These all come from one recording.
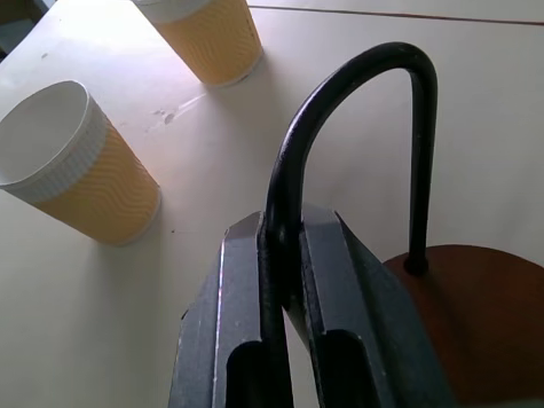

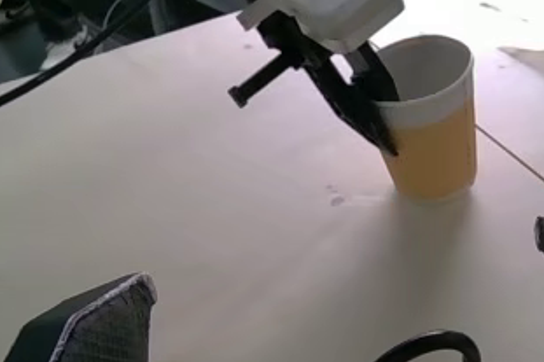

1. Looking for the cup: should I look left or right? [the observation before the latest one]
left
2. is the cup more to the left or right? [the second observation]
right
